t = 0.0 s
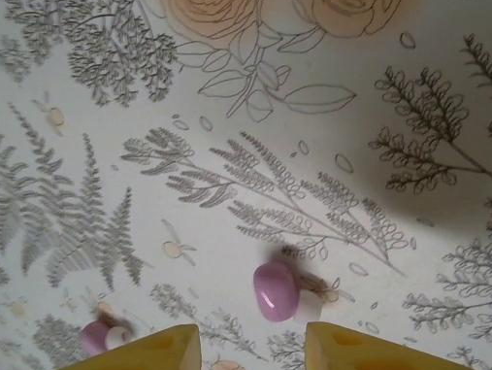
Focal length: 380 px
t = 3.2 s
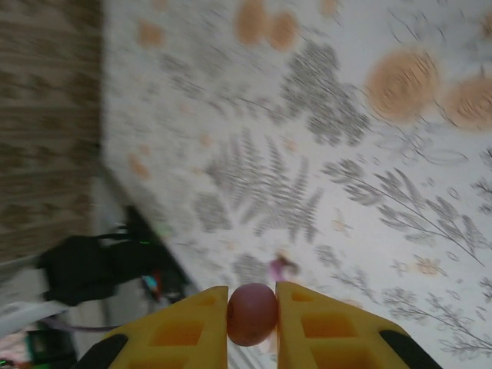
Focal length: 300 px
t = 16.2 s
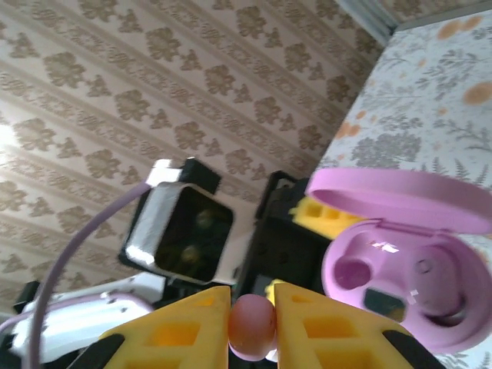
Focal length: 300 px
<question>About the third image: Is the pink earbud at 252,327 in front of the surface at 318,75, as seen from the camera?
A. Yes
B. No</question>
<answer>A. Yes</answer>
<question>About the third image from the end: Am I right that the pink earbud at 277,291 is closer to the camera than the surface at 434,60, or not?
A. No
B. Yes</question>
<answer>A. No</answer>
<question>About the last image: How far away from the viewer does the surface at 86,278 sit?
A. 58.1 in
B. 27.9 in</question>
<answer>B. 27.9 in</answer>
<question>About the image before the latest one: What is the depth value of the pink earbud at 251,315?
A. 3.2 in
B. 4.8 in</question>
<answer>A. 3.2 in</answer>
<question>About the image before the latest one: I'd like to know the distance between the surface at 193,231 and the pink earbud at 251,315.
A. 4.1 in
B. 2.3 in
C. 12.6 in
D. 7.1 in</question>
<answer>C. 12.6 in</answer>
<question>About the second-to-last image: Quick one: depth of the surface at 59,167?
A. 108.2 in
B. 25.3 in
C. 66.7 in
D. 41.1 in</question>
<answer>B. 25.3 in</answer>
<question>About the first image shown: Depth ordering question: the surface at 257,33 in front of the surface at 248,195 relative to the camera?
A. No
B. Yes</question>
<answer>B. Yes</answer>
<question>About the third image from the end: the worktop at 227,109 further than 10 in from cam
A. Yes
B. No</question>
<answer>B. No</answer>
